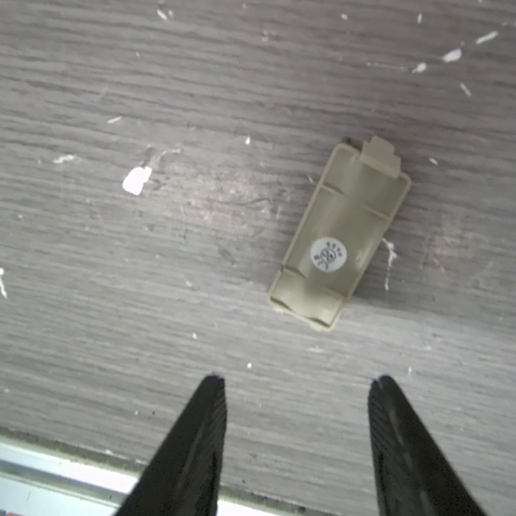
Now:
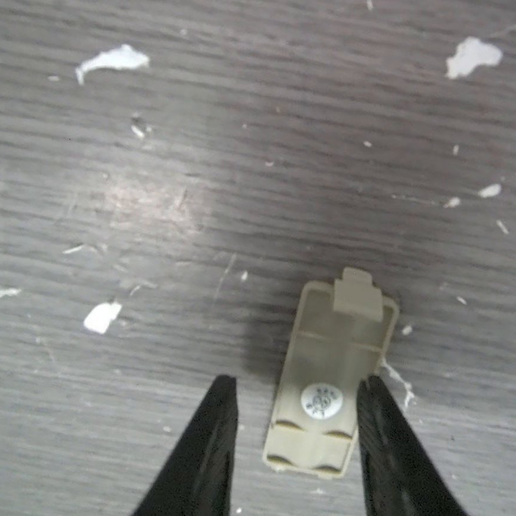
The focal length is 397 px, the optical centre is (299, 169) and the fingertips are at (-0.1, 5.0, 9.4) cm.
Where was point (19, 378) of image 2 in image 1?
[74, 235]
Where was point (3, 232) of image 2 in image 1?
[63, 106]
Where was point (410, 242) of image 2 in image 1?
[384, 106]
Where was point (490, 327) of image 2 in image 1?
[461, 187]
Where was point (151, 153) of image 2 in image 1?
[172, 33]
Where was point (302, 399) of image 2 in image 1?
[311, 251]
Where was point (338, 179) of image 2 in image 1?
[321, 49]
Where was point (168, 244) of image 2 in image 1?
[187, 113]
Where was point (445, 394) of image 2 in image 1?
[423, 254]
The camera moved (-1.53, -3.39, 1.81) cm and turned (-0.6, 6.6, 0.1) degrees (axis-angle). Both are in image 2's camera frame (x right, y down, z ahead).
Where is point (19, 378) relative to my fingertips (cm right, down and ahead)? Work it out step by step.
Match in image 1: (74, 235)
Lens distortion: small
With the camera's turn undone = (74, 235) rotated by (0.6, -6.6, -0.1) degrees = (10, 236)
Disparity in y = 236 - 378 = -142 px
Pixels from centre = 236 - 169 = 67 px
Depth = (focal length * move down - pixels from centre * move ahead) / disparity = (397 * (-3.39) - 67 * 1.81) / (-142) = (-1345.83 - 121.27) / (-142) = -1467.1 / (-142) = 10.3 cm
Right of the camera ~ -7.2 cm
Down from the camera ~ 5.1 cm
Offset = (right, down, depth) - fingertips = (-7.2, 5.1, 10.3) - (-0.1, 5.0, 9.4) = (-7.1, 0.1, 0.9) cm
Between the fingers? no
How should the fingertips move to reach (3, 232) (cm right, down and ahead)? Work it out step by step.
Match in image 1: (63, 106)
Lens distortion: small
With the camera's turn undone = (63, 106) rotated by (0.6, -6.6, -0.1) degrees = (-4, 97)
Disparity in y = 97 - 232 = -135 px
Pixels from centre = 97 - 169 = -72 px
Depth = (focal length * move down - pixels from centre * move ahead) / disparity = (397 * (-3.39) - (-72) * 1.81) / (-135) = (-1345.83 - (-130.32)) / (-135) = -1215.51 / (-135) = 9.0 cm
Right of the camera = (x - centre x) * depth / focal length = (3 - 299) * 9.0 / 397 = -6.7 cm
Down from the camera = (y - centre y) * depth / focal length = (232 - 169) * 9.0 / 397 = 1.4 cm
Offset = (right, down, depth) - fingertips = (-6.7, 1.4, 9.0) - (-0.1, 5.0, 9.4) = (-6.6, -3.6, -0.4) cm
Between the fingers? no
